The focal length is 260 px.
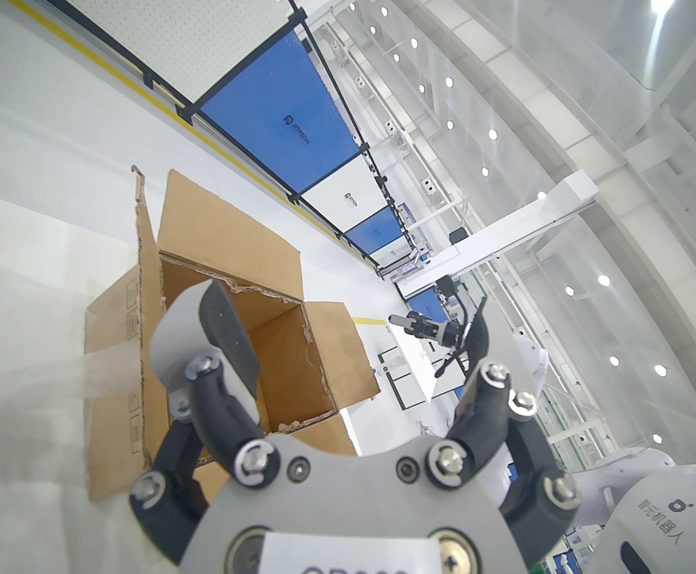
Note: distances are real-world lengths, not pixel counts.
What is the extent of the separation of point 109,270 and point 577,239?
653.3 centimetres

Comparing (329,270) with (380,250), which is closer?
(329,270)

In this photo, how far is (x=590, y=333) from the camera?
5257 millimetres

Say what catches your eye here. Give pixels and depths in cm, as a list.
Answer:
- box (228,261): 39.4 cm

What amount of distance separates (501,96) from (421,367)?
5.696 m

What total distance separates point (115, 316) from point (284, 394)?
12.58 inches

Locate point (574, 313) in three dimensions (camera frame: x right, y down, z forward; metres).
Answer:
(4.934, 0.592, 5.584)

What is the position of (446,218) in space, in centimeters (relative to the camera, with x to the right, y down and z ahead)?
(237.6, -175.7, 660.2)

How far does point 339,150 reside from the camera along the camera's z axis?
9.241 ft

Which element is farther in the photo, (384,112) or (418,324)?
(384,112)

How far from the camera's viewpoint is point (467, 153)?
616.4cm

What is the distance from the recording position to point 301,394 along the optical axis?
19.61 inches

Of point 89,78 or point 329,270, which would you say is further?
point 329,270

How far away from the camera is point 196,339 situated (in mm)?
83

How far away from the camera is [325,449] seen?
1.254 feet

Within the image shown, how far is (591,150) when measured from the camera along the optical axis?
13.263 ft

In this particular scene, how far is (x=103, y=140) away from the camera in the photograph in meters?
1.182

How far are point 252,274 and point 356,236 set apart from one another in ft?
13.411
